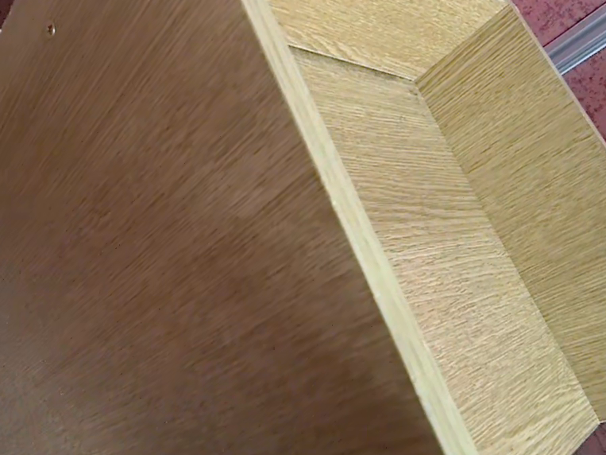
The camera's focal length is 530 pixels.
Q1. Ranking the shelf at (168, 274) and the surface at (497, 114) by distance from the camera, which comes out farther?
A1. surface at (497, 114)

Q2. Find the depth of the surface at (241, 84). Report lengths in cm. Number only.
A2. 14.2

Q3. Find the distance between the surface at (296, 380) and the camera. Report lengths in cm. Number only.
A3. 13.4

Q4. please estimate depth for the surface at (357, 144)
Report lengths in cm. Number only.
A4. 34.1

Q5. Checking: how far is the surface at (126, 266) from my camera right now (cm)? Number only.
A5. 17.5

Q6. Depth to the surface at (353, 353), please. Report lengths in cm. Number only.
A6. 12.5

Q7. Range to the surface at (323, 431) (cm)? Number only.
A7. 12.9

